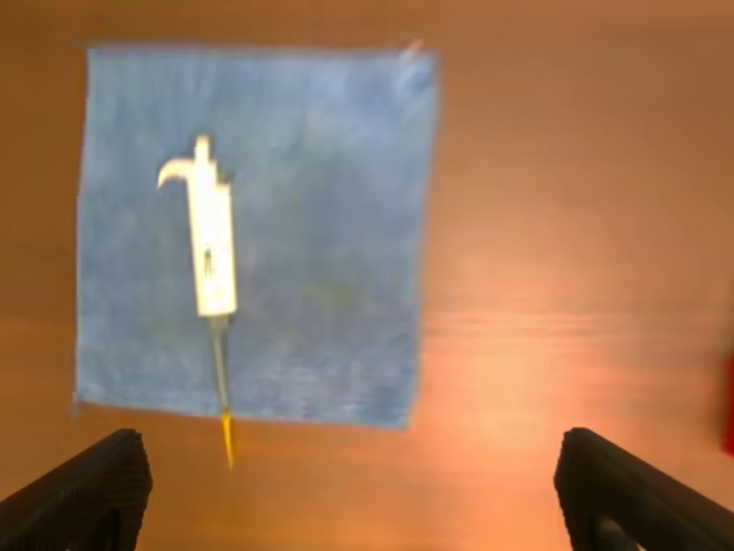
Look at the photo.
Question: What's the range from the camera to the blue cloth @ (x=318, y=230)?
Answer: 0.403 meters.

Question: The white pipette @ (x=211, y=244) — depth?
Answer: 0.404 meters.

Question: i need the depth for point (x=219, y=441)
Answer: 0.413 meters.

Question: At what distance from the camera does point (x=332, y=479) appear?
Answer: 0.415 meters.

Question: Point (x=349, y=358) is how far from the camera?
Answer: 0.409 meters.

